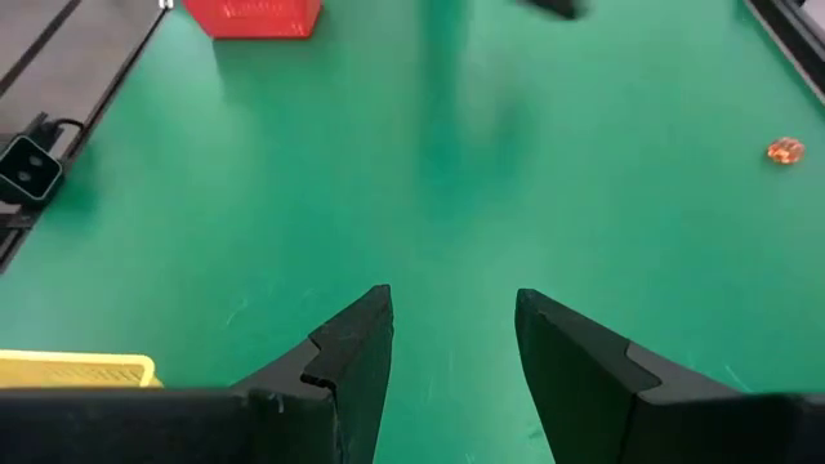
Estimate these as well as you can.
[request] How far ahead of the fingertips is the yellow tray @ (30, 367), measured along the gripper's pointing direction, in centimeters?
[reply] ~9.5 centimeters
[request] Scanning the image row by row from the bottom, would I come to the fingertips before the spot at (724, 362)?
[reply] no
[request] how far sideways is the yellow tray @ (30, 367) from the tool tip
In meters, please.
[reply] left by 0.228 meters
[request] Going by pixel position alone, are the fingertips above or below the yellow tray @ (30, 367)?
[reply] above
